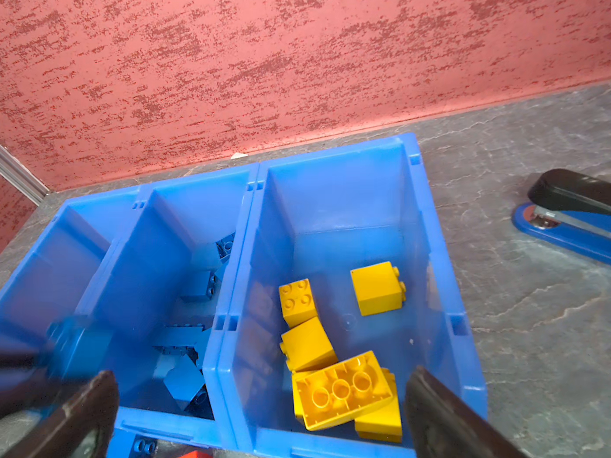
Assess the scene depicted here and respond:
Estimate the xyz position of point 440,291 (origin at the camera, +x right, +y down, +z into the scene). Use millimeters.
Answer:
(80, 35, 196)

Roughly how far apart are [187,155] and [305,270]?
0.379 meters

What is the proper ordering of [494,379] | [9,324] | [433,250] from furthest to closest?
[9,324], [494,379], [433,250]

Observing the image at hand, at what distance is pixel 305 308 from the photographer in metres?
0.285

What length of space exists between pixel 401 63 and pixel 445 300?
1.195 feet

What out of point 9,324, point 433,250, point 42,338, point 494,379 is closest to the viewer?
point 433,250

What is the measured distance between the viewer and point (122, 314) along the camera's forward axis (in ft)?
0.913

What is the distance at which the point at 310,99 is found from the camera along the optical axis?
0.482m

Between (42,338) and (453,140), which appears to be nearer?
(42,338)

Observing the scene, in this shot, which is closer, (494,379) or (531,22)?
(494,379)

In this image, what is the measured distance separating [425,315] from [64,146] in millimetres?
738

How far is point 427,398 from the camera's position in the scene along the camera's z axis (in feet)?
0.301

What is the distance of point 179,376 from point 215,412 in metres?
0.093

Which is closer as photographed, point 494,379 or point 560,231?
point 494,379

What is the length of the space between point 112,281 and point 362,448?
0.255m

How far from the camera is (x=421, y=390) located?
9.5 centimetres

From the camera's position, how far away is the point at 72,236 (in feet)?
1.218

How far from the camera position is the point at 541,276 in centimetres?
30.5

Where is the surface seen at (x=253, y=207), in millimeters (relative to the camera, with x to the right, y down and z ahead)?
(-52, -20, 279)

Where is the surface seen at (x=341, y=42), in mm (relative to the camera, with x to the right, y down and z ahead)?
(47, -244, 419)

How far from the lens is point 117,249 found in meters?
0.287

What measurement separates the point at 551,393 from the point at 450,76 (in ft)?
1.240

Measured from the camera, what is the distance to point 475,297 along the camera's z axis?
1.003 ft
